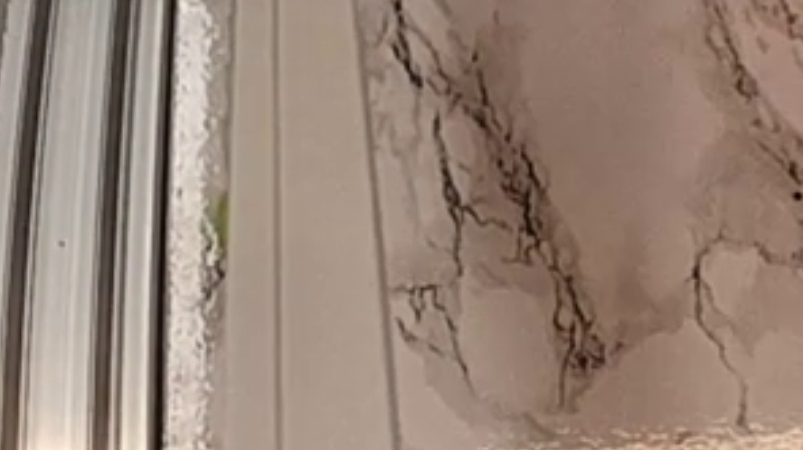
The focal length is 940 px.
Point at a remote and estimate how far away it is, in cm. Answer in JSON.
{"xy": [310, 245], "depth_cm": 8.8}
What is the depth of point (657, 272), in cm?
24.6
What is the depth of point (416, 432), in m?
0.240
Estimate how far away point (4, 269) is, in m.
0.276
